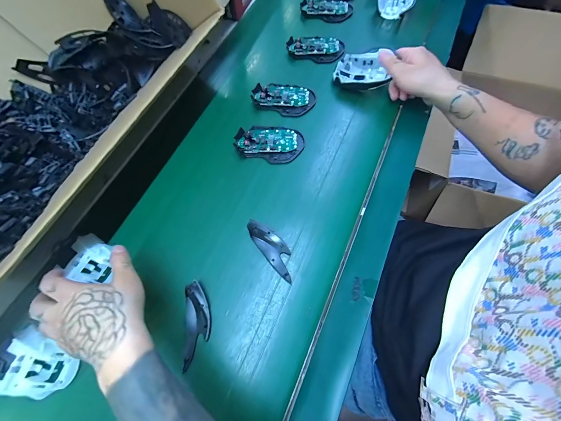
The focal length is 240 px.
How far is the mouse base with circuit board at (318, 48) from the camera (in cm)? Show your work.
Edge pixels: (286, 50), (344, 50)
Real span ≈ 11.9 cm
Apparent span = 344 - 286 = 58 px
Distance = focal length × real span / apparent span = 240 × 11.9 / 58 = 49.2 cm
